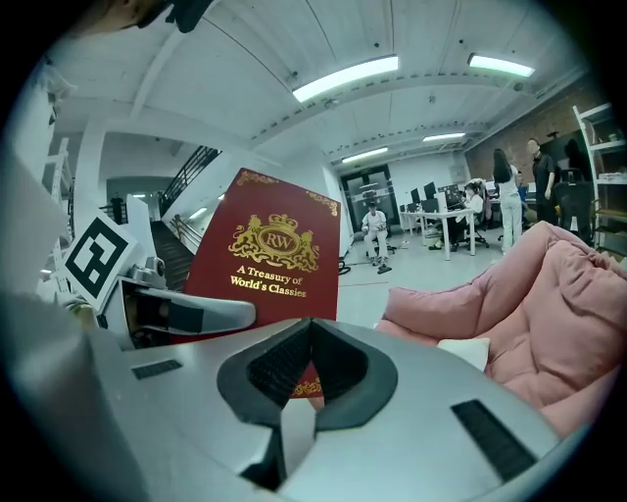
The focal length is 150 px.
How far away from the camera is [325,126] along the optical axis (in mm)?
2424

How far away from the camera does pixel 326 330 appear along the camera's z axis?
88 millimetres

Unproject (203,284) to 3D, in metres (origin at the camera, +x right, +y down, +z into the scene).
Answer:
(-0.114, 0.037, 0.130)

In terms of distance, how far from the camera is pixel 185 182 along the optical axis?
11.484 feet

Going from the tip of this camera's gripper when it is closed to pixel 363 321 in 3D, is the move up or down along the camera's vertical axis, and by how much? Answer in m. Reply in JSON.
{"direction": "down", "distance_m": 0.628}

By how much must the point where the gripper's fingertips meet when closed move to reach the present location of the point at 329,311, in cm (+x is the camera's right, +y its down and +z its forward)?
(2.7, 2.4, 6.8)

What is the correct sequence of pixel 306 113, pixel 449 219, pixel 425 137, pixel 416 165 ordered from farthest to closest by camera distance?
pixel 416 165 > pixel 425 137 > pixel 449 219 > pixel 306 113

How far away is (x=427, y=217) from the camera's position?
234.7 cm

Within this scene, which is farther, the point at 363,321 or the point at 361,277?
the point at 361,277

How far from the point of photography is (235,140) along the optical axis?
2091mm

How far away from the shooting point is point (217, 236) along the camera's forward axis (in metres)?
0.153

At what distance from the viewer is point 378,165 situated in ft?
14.309

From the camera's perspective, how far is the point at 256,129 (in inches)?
81.65

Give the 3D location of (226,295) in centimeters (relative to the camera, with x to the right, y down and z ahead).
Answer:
(-8.9, 4.8, 13.6)

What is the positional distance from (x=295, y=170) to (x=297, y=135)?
88.8 centimetres

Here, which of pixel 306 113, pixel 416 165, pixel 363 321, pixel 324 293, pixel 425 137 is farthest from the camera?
pixel 416 165

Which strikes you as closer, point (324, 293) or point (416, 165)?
point (324, 293)

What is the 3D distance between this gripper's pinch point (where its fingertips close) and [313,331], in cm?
1.3

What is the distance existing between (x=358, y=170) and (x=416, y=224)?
8.495 ft

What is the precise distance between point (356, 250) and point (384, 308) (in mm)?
2628

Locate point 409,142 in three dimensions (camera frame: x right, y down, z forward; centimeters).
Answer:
(275.4, -303.0, 323.8)

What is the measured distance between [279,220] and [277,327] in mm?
135

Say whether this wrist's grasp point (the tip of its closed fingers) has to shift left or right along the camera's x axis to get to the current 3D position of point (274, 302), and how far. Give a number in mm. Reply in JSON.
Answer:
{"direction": "left", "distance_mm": 35}

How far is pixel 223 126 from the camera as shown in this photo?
5.733ft

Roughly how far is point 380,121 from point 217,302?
3841 mm

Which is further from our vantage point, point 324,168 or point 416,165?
point 416,165

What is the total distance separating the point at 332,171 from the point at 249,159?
2.321 meters
